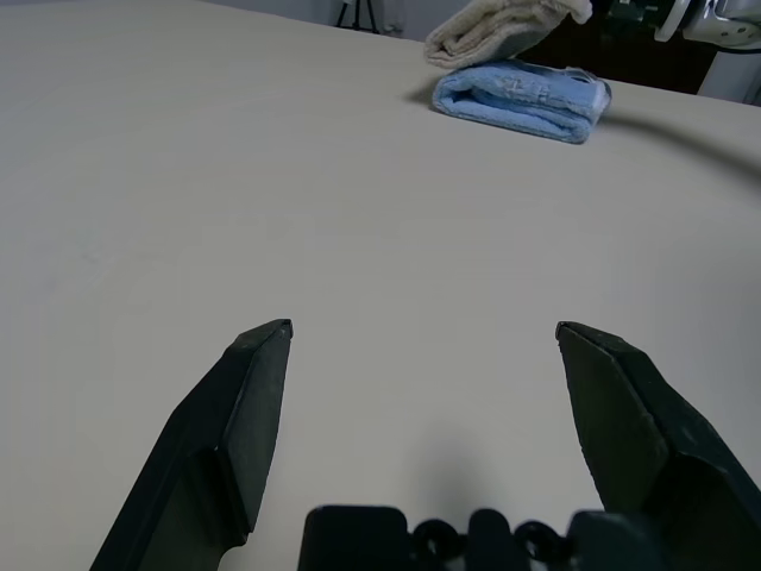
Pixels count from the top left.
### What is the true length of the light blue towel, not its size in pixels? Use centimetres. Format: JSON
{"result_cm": 17.5}

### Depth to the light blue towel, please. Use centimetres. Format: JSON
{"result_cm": 49.9}

